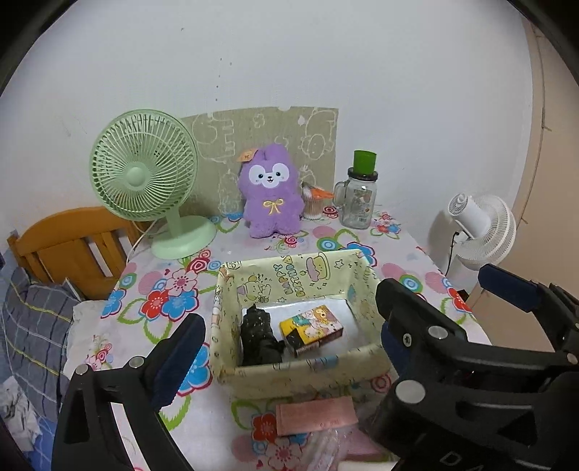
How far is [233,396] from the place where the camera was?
20.2 centimetres

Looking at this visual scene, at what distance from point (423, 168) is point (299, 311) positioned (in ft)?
2.055

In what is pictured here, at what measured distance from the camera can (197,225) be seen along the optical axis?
513 millimetres

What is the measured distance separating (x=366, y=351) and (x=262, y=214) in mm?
367

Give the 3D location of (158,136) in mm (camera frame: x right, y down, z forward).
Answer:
(-211, -184, 270)

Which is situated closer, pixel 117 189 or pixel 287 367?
pixel 287 367

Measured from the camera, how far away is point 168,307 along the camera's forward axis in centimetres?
33.9

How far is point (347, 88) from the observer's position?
0.442m

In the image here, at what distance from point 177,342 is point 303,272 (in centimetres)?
23.2

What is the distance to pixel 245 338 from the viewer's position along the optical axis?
0.266 metres

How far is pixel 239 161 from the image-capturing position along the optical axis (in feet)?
1.624

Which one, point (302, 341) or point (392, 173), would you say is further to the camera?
point (392, 173)

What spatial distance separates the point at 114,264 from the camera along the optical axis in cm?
59.3

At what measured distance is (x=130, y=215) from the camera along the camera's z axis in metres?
0.339

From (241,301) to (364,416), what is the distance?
0.234 m

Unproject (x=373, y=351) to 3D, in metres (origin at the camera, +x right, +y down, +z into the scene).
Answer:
(0.076, 0.091, 0.183)

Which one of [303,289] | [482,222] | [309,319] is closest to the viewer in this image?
[309,319]

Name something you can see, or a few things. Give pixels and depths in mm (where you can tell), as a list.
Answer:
- small carton (311, 330): 275 mm
- fabric bin (336, 267): 310 mm
- glass jar (356, 199)
- plush toy (271, 191): 470 mm
- desk fan (144, 174): 289 mm
- storage box (296, 319): 291 mm
